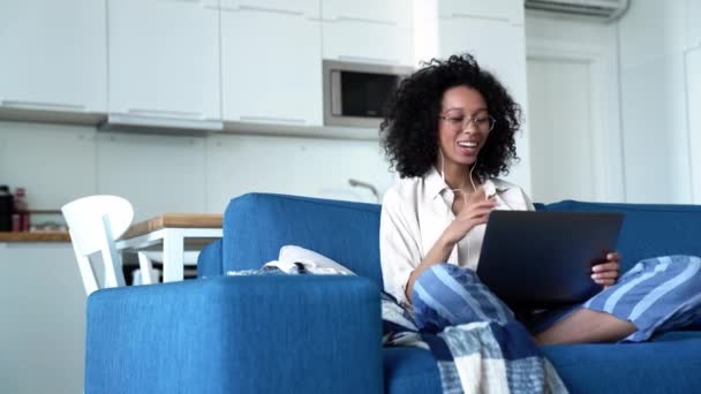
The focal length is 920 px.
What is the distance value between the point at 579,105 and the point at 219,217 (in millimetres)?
3708

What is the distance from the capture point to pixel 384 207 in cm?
221

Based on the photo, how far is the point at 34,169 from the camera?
14.9 ft

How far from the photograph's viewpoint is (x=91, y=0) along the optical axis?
4.42m

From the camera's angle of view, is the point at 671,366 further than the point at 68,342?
No

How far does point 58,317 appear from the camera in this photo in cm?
405

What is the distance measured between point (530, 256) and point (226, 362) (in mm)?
777

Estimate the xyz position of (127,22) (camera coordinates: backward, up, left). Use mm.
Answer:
(-4477, 850, 1086)

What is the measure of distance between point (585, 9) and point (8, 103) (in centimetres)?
339

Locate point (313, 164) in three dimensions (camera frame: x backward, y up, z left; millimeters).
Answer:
(-5152, 184, 210)

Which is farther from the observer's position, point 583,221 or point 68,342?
point 68,342

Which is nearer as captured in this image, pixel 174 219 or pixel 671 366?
pixel 671 366

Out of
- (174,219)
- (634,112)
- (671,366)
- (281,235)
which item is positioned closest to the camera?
(671,366)

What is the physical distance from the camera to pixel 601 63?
5855 mm

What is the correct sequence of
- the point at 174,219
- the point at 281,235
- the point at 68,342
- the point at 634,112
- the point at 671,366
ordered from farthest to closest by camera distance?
the point at 634,112, the point at 68,342, the point at 174,219, the point at 281,235, the point at 671,366

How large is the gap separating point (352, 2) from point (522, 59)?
39.2 inches

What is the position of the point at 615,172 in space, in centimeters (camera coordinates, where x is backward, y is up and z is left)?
(-585, 16, -168)

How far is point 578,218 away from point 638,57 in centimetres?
420

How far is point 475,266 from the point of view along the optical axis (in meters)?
2.22

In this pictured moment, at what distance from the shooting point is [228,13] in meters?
4.71

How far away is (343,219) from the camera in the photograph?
2.20 metres

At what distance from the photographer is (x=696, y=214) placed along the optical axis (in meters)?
2.67

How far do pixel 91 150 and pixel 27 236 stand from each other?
0.77 metres
